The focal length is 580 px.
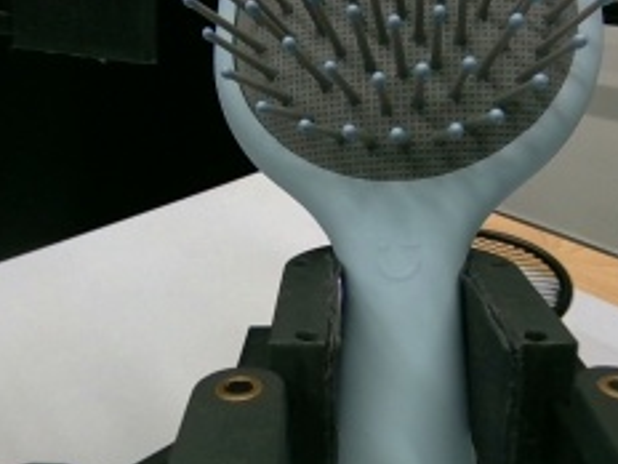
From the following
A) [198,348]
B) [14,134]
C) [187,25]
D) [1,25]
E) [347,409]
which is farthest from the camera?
[187,25]

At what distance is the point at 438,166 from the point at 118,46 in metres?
0.12

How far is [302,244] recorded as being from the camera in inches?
19.67

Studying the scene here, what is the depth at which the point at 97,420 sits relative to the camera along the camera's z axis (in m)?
0.33

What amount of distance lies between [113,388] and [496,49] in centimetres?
33.0

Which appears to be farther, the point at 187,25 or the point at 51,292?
the point at 187,25

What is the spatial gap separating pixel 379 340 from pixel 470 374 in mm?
15

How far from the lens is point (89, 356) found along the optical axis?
0.39 meters

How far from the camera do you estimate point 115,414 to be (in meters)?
0.34

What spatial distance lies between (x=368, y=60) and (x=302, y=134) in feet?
0.05

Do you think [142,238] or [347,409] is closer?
[347,409]

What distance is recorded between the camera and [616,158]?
4.462 feet

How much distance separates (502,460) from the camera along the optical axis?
0.07 m

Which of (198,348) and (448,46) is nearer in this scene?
(448,46)

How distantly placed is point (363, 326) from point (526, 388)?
0.03 m

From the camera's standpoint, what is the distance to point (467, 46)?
0.09 meters

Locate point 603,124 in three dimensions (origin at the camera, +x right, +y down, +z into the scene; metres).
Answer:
(0.708, -0.259, 1.359)

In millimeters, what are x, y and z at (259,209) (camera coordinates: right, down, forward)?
(-46, -21, 565)

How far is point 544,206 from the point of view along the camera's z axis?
1567 millimetres

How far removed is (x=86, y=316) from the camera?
42.5 centimetres

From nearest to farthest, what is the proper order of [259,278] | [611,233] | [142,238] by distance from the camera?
[259,278]
[142,238]
[611,233]

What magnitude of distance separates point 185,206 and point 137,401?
27.0cm

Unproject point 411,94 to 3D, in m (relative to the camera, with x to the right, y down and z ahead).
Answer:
(0.016, -0.021, 0.089)
